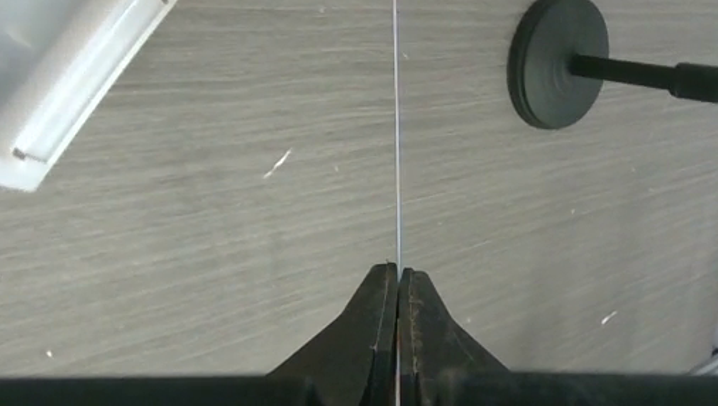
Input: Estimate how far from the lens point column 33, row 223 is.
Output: 316 millimetres.
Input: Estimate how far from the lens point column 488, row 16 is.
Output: 440 millimetres.
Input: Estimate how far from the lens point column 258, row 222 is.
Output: 384 millimetres.
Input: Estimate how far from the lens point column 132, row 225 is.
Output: 342 millimetres.
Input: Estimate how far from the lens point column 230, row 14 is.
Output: 339 millimetres.
